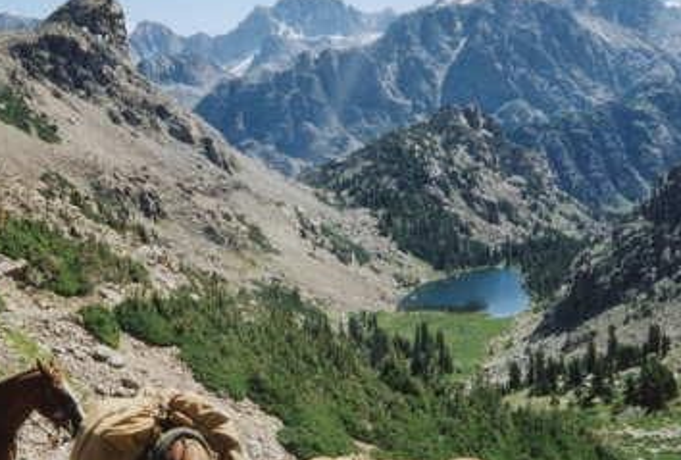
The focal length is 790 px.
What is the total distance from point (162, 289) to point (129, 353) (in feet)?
42.8

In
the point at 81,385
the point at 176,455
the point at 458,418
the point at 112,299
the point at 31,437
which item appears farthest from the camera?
the point at 458,418

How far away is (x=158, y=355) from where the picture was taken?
36.8 metres

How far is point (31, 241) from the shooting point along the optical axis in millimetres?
38933

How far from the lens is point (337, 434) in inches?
1538

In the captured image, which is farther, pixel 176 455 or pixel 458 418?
pixel 458 418

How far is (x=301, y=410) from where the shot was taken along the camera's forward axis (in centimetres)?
3894

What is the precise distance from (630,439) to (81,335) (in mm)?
61198

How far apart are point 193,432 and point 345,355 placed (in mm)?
44866

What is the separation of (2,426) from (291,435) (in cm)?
2321

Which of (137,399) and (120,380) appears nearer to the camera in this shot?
(137,399)

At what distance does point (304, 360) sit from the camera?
50830 millimetres

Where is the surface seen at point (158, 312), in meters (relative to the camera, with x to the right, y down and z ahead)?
(-9.47, 4.32, 40.55)

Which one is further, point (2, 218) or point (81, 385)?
point (2, 218)

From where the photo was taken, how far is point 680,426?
79390 millimetres

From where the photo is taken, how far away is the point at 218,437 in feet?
43.7

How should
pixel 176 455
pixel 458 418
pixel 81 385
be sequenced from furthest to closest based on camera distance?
pixel 458 418 → pixel 81 385 → pixel 176 455

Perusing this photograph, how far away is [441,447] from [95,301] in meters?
21.5

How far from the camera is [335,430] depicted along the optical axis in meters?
39.5

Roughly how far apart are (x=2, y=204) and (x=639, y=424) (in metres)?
66.4

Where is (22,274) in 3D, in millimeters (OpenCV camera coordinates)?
(-14887, 2075, 35739)

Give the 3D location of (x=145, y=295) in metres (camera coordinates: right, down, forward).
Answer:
(-10.50, 3.53, 41.79)

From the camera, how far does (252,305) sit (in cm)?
6683
